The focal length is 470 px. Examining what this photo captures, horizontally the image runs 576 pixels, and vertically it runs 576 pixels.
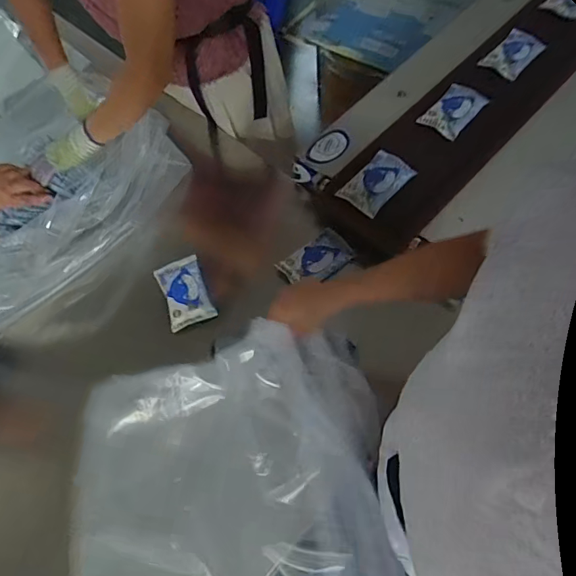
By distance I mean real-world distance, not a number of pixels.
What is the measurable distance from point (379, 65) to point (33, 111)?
41.71 inches

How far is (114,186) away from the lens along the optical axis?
100.5 cm

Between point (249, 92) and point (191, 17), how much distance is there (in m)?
0.227

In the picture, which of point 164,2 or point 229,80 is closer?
point 164,2

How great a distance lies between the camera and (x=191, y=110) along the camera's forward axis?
115.2 centimetres

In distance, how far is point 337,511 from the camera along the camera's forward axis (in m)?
0.552

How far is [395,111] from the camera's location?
1.033 metres

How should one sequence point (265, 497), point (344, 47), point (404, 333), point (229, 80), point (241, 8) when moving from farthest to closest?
point (344, 47), point (229, 80), point (241, 8), point (404, 333), point (265, 497)

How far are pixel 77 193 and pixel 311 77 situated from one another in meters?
1.828

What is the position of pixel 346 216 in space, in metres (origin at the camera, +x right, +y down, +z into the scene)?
(0.115, -0.141, 0.921)

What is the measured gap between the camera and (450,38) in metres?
1.092

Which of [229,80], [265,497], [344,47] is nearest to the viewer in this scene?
[265,497]

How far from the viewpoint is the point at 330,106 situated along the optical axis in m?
1.435

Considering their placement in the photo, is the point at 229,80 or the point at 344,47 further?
the point at 344,47

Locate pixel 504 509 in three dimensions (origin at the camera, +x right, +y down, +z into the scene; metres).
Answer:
(0.115, 0.117, 0.246)

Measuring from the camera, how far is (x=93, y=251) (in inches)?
36.94

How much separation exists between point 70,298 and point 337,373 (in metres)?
0.642

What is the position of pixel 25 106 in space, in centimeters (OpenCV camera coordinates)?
(-59.2, -41.0, 105.1)

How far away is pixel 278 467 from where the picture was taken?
22.63 inches

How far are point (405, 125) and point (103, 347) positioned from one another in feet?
2.536

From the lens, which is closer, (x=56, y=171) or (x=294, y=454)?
(x=294, y=454)

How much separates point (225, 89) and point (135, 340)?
0.583m

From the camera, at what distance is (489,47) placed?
1066mm
